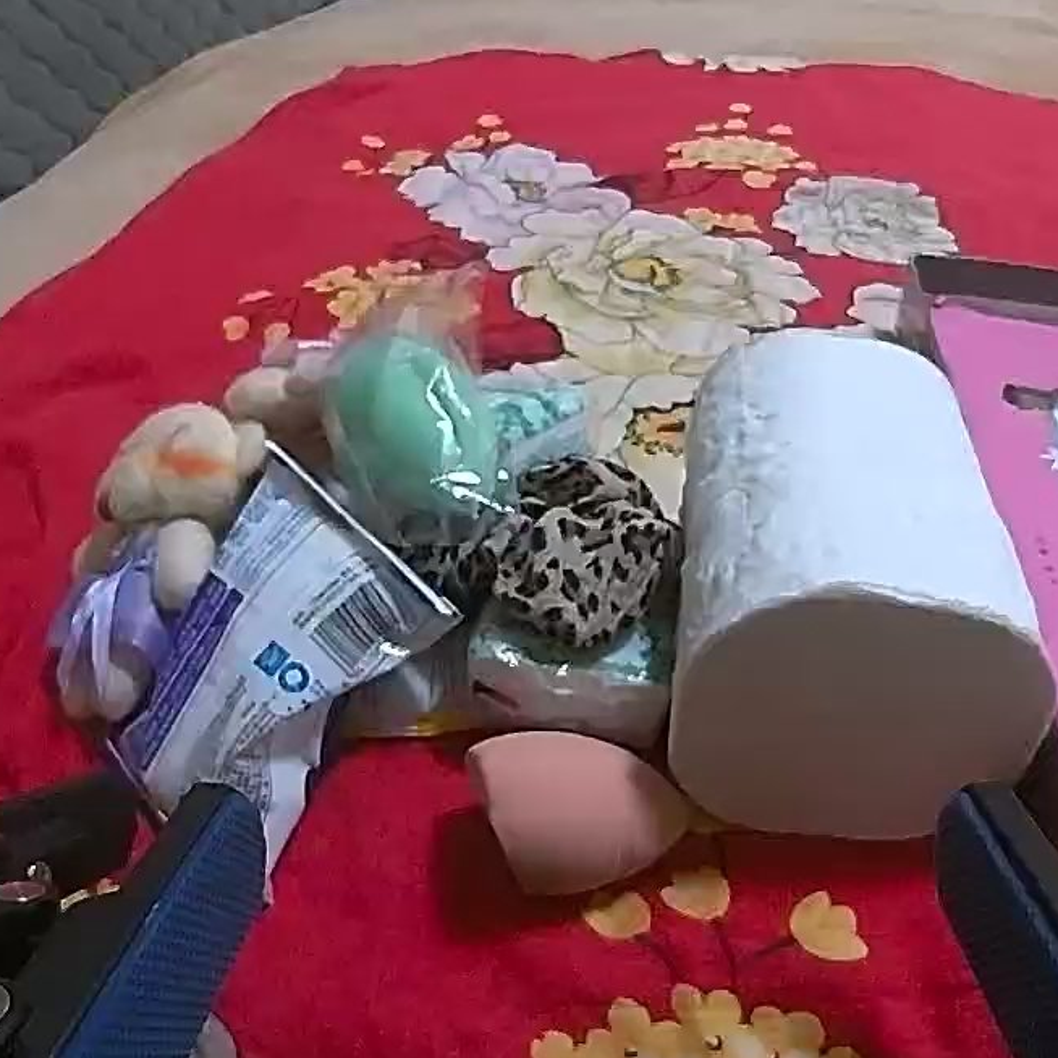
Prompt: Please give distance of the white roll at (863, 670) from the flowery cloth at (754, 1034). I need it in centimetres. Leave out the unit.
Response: 9.0

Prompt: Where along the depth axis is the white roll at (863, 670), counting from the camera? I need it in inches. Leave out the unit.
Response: 8.4

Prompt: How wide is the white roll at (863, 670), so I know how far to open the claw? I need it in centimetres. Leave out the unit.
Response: 8.0

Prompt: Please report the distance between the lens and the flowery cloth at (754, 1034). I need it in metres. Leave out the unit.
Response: 0.212

